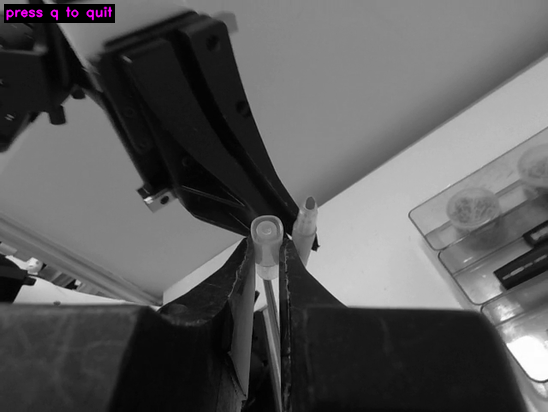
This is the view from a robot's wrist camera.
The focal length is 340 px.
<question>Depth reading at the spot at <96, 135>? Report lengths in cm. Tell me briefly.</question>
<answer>About 53.7 cm.</answer>
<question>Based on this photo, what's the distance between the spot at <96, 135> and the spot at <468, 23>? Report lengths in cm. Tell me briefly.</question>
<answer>Around 63.8 cm, point to point.</answer>
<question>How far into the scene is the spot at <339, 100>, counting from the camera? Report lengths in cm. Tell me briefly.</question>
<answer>Its depth is about 58.8 cm.</answer>
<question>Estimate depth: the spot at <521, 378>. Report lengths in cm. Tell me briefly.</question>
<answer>33.2 cm or so.</answer>
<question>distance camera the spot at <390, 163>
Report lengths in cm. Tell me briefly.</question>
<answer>I'd say 62.9 cm.</answer>
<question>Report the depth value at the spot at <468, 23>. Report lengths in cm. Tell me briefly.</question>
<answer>I'd say 55.3 cm.</answer>
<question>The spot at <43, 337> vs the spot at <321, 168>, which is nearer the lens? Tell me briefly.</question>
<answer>The spot at <43, 337>, I think.</answer>
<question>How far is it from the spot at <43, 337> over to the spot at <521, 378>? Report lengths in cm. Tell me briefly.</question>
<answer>roughly 43.0 cm</answer>
